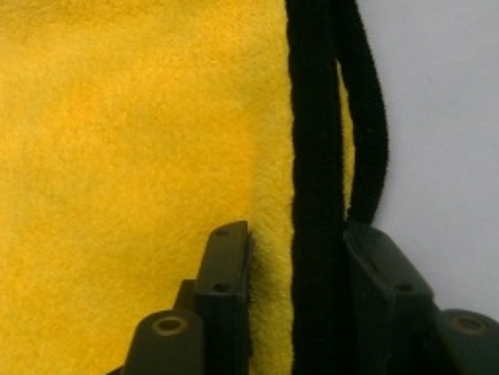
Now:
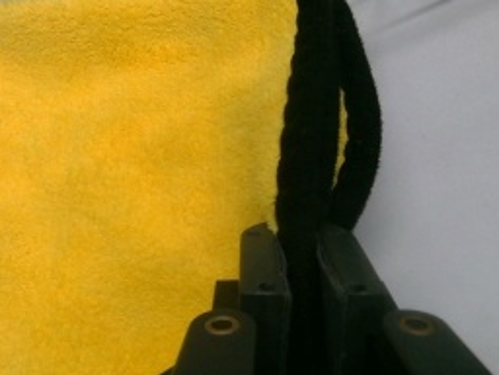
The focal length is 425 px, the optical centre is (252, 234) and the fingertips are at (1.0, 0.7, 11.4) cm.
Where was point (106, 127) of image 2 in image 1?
[63, 93]
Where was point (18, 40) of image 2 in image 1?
out of view
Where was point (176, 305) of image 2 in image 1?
[150, 295]
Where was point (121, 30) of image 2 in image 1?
out of view
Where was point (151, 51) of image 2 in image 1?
[109, 3]
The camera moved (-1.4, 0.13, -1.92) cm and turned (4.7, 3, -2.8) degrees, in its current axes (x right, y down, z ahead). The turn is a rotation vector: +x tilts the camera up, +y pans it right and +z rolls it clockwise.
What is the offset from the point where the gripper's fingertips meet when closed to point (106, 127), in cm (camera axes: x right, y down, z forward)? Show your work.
Same point in image 1: (63, 93)
Lens distortion: small
With the camera's turn undone = (63, 93) rotated by (-4.7, -3, 2.8) degrees = (47, 118)
Shift in x = 47 - 106 = -59 px
Pixels from centre = 47 - 252 = -205 px
Depth = (focal length × move right - pixels from centre × move ahead) / shift = (425 × (-1.4) - (-205) × (-1.92)) / (-59) = (-595 - 393.6) / (-59) = -988.6 / (-59) = 16.8 cm
Right of the camera = (x - centre x) × depth / focal length = (106 - 252) × 16.8 / 425 = -5.8 cm
Down from the camera = (y - centre y) × depth / focal length = (127 - 234) × 16.8 / 425 = -4.2 cm
Offset = (right, down, depth) - fingertips = (-5.8, -4.2, 16.8) - (1.0, 0.7, 11.4) = (-6.8, -4.9, 5.4) cm
Between the fingers? no
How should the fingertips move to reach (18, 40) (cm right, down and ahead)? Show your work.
Same point in image 1: out of view, so can't triangulate
Estimated depth ≈ 18.0 cm
Right of the camera = (x - centre x) × depth / focal length = (18 - 252) × 18.0 / 425 = -9.9 cm
Down from the camera = (y - centre y) × depth / focal length = (40 - 234) × 18.0 / 425 = -8.2 cm
Offset = (right, down, depth) - fingertips = (-9.9, -8.2, 18.0) - (1.0, 0.7, 11.4) = (-10.9, -8.9, 6.6) cm
Between the fingers? no
